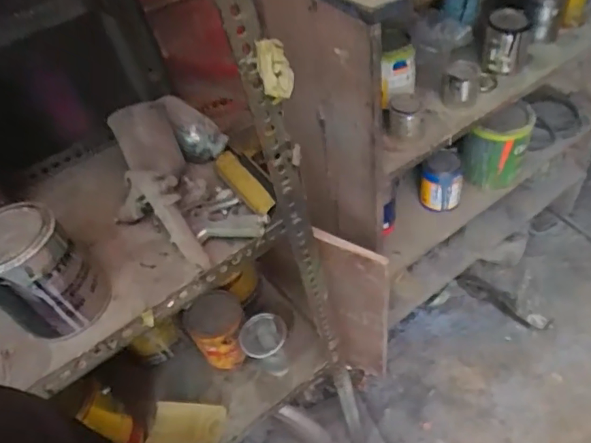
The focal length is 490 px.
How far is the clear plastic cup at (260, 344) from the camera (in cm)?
94.4
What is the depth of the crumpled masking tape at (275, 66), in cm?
49.3
